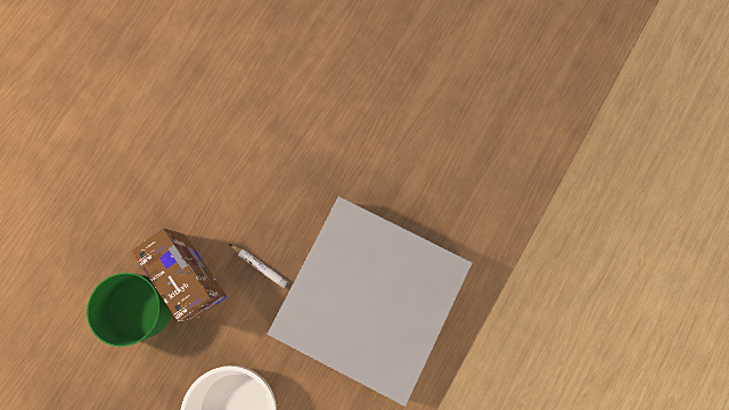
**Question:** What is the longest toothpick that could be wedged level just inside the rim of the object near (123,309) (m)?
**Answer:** 0.079

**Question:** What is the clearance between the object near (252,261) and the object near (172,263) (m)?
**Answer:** 0.038

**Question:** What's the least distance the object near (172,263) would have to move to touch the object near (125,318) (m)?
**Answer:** 0.007

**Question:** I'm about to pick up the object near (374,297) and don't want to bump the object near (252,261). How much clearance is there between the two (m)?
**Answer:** 0.011

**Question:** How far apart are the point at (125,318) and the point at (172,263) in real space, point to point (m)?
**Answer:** 0.117

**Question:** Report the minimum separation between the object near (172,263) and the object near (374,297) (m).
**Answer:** 0.070

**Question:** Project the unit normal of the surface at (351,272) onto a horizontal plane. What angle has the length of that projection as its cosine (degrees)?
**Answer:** 90

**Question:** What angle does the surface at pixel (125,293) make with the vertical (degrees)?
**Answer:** 90

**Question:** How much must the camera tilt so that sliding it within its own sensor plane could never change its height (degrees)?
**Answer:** 9

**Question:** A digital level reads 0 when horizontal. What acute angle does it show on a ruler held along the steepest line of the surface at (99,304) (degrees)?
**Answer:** 86

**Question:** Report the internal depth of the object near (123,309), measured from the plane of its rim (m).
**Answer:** 0.044

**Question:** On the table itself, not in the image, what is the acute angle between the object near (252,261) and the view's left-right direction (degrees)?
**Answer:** 35

